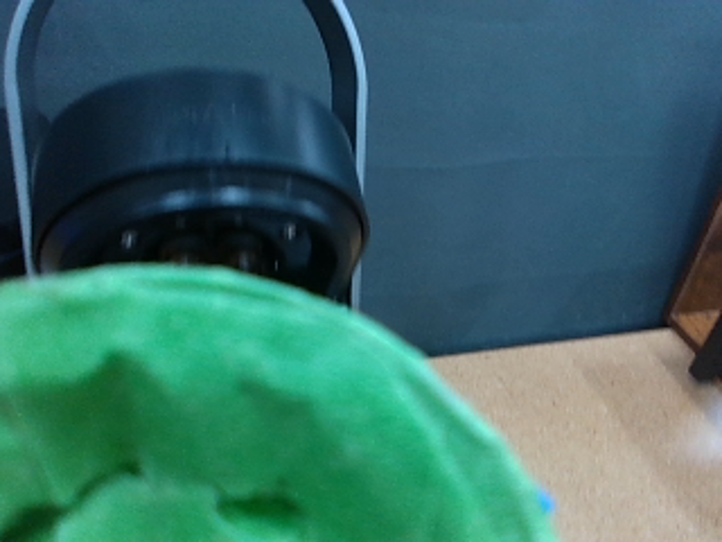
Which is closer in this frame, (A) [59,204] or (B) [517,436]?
(A) [59,204]

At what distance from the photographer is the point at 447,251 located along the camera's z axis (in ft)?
2.226

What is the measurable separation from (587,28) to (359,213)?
496mm

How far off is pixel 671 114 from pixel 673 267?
0.188 m

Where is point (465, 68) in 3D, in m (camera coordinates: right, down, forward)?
(0.081, -0.175, 0.602)

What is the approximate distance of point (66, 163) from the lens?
201mm

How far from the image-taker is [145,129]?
0.193m

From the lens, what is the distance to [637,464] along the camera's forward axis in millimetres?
625

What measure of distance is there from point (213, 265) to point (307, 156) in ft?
0.159

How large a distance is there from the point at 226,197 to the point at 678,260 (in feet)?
2.355

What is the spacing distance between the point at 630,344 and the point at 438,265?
251 mm

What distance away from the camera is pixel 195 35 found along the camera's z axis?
19.87 inches

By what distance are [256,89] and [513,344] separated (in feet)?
1.989

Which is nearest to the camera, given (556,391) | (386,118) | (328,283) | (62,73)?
(328,283)

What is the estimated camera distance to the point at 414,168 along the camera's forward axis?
2.049 feet

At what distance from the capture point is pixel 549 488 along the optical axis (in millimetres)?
590

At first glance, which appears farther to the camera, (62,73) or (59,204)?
(62,73)

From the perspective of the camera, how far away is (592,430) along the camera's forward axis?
0.654 meters

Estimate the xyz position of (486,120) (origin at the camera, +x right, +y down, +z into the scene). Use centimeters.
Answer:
(10.4, -13.7, 63.3)

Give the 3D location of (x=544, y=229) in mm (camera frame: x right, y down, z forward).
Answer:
(178, -42, 712)

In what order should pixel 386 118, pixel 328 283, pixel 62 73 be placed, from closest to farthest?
pixel 328 283 < pixel 62 73 < pixel 386 118

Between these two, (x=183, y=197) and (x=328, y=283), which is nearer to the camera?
(x=183, y=197)

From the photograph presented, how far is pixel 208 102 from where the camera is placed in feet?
0.645
